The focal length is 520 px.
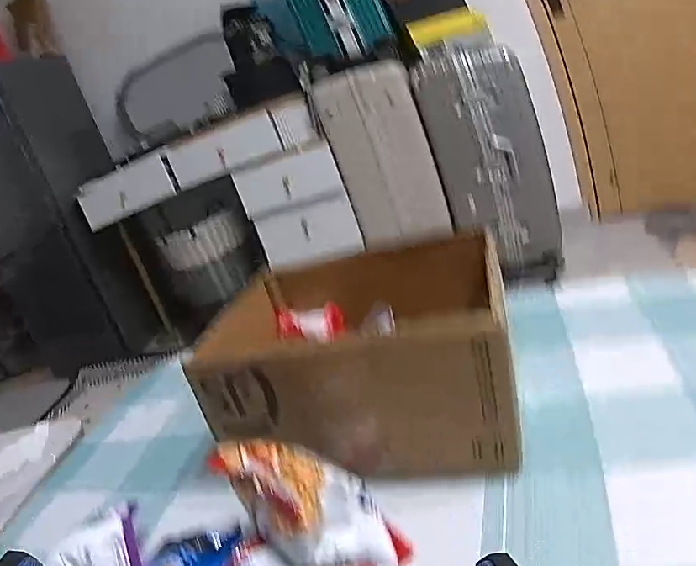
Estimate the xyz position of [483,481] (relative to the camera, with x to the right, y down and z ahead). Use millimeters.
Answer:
(100, 133, 336)

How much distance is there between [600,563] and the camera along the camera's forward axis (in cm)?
24.6

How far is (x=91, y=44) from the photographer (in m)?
2.334

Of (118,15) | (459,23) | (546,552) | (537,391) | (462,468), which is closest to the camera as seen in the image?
(546,552)

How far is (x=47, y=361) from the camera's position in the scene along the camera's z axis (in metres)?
2.536

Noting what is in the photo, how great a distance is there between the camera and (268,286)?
481mm

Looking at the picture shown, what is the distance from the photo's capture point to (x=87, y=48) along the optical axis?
2.346 m

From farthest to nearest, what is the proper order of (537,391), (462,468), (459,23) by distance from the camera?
(459,23) > (537,391) > (462,468)

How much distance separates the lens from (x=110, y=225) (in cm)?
236.3

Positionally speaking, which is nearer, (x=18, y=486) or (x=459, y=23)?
(x=18, y=486)

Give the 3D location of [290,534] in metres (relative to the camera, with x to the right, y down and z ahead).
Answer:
(-0.029, 0.138, 0.260)

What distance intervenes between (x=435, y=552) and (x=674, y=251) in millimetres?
2084

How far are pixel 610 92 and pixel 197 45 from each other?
76.67 inches

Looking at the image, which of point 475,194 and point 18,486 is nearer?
point 18,486

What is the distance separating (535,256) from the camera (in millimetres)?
1942

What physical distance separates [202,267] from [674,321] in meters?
2.012

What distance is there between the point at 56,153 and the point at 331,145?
53.41 inches

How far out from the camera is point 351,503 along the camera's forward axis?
289mm

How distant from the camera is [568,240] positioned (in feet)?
7.150

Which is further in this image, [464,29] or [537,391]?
[464,29]

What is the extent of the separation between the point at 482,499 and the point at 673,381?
0.668 ft

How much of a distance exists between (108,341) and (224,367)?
235.3 centimetres

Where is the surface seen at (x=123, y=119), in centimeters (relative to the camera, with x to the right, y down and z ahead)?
(-112.4, -92.8, 248.1)
